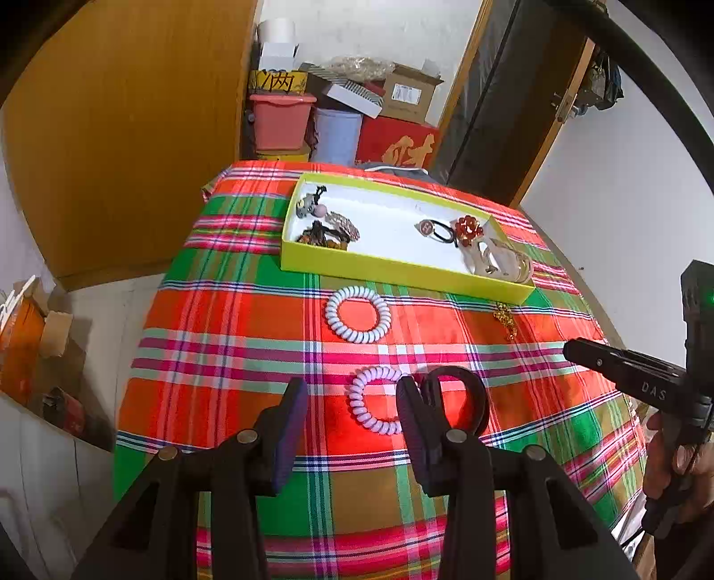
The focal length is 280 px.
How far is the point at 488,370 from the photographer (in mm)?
223

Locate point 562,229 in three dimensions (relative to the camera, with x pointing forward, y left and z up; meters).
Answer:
(1.449, -1.463, 0.581)

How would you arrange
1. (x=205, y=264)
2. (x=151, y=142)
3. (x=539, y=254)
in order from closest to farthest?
(x=205, y=264) < (x=539, y=254) < (x=151, y=142)

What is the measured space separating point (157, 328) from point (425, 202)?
34.8cm

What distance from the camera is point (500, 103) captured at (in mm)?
1275

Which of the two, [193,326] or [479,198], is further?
[479,198]

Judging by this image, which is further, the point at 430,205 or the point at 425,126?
the point at 425,126

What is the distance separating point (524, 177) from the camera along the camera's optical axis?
0.983m

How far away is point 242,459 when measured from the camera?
65mm

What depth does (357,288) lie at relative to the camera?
9.22 inches

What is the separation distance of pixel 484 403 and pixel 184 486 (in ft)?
0.665

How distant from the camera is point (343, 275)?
25.1 centimetres

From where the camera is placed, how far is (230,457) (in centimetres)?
6.5

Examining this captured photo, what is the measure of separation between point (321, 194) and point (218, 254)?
143mm

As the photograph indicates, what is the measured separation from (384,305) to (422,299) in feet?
0.153

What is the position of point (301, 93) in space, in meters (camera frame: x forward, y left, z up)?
(0.703, 0.178, 0.741)

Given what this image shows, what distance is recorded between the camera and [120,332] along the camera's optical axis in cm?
63.0

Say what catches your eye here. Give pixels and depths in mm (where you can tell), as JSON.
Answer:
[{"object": "white spiral hair tie", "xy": [357, 315]}, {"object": "black bracelet", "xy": [464, 393]}, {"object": "yellow-green box", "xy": [402, 263], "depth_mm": 237}, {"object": "lilac spiral hair tie", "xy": [377, 399]}]
